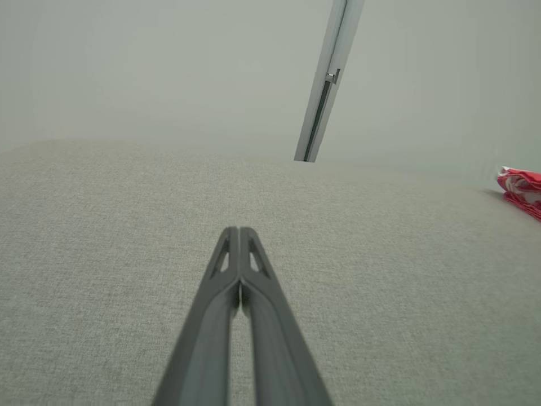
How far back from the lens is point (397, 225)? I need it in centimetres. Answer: I'd say 34 cm.
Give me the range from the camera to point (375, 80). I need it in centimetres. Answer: It's about 74 cm away.
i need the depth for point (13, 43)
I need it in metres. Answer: Roughly 0.60 m from the viewpoint.
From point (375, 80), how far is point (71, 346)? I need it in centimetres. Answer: My estimate is 81 cm.
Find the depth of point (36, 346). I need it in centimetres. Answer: Looks like 15 cm.
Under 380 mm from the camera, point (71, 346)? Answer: yes
